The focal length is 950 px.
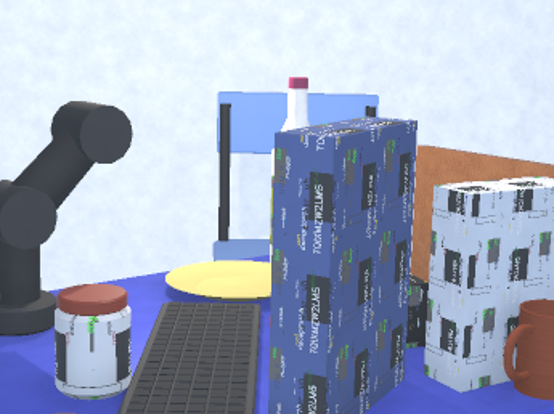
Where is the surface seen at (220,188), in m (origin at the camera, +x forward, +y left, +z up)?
(2.472, 0.146, 0.048)

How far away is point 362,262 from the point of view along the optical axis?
35.28 inches

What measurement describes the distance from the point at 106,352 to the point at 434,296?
0.352 metres

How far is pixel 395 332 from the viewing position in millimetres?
998

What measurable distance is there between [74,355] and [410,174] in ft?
1.271

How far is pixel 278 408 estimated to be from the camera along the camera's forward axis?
882mm

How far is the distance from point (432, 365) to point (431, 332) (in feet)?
0.117

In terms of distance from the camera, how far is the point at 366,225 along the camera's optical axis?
2.941 ft

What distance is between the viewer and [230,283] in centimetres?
139.8

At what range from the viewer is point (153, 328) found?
1154 millimetres

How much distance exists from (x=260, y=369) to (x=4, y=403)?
276mm

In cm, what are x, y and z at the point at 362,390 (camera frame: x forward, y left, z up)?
(93.2, -8.4, -18.1)

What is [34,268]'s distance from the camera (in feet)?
3.852

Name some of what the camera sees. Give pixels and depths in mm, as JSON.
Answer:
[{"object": "jar", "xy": [92, 340], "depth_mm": 949}]

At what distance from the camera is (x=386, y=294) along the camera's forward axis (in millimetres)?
961
